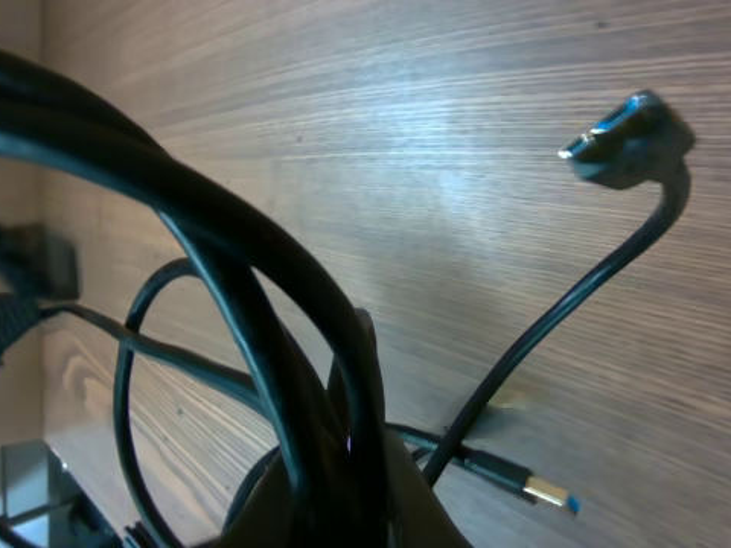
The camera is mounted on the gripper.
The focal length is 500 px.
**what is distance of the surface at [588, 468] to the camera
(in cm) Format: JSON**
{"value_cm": 24.5}

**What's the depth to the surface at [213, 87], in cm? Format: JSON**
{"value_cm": 44.6}

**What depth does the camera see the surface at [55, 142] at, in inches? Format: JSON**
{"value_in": 2.0}

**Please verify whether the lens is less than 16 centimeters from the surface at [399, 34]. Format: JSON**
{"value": false}

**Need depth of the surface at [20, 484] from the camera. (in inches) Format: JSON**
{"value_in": 83.5}

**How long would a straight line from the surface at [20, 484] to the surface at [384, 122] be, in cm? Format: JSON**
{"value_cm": 258.8}

